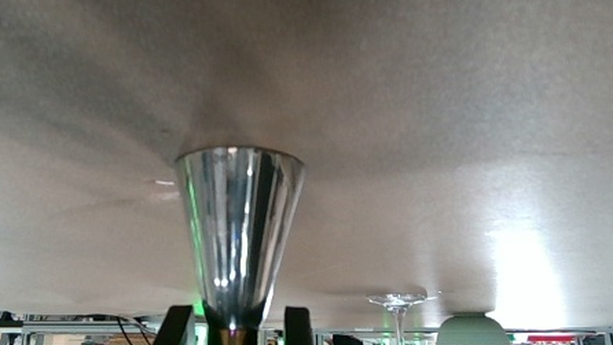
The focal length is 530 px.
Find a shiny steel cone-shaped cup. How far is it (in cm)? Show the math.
Position in the image: (239, 191)
Edge pixels: (239, 147), (239, 329)
Apparent span = 329 − 147 = 182 px
Actual span ≈ 4.9 cm
Distance from the camera = focal length × actual span ÷ apparent span = 530 × 4.9 ÷ 182 = 14.3 cm
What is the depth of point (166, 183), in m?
0.183
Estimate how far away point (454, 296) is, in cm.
60.2
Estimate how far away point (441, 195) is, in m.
0.197
